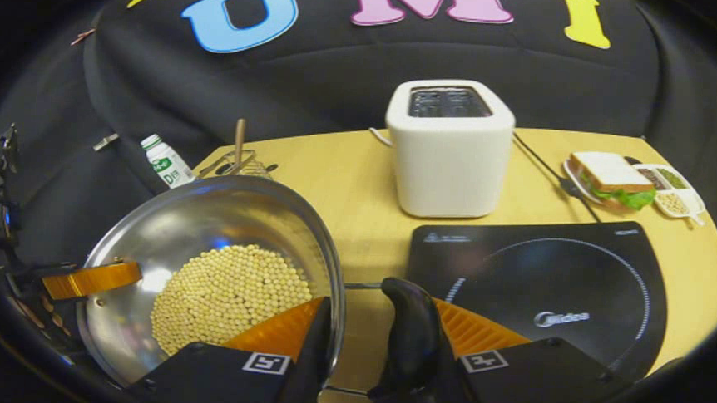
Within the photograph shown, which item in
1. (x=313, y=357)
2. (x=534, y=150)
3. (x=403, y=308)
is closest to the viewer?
(x=313, y=357)

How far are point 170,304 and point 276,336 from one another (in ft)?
0.607

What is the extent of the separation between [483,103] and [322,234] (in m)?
0.229

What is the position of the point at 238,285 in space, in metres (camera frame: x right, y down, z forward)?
(-0.107, 0.082, 0.191)

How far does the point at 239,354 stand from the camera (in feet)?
0.212

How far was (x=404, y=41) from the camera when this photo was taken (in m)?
0.427

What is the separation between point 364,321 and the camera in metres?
0.221

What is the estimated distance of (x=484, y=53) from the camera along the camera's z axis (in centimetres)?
40.0

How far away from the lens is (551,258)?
0.549 ft

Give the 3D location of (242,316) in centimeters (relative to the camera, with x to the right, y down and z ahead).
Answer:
(-9.6, 10.4, 16.6)

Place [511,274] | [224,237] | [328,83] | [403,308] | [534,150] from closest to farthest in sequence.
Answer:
[403,308] → [511,274] → [224,237] → [534,150] → [328,83]

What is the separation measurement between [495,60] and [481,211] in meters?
0.435

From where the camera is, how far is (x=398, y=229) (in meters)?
0.313

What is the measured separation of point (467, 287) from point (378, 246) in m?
0.141

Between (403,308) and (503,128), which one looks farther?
(503,128)

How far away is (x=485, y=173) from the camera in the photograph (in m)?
0.227

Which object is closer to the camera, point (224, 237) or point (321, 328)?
point (321, 328)

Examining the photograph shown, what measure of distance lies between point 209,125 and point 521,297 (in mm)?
932

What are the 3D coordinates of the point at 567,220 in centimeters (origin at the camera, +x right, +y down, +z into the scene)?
(27.2, 2.3, 23.8)

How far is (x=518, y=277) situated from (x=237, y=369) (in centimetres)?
20.4

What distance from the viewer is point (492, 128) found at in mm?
189

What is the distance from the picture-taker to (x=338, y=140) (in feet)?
1.850

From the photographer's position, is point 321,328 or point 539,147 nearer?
point 321,328
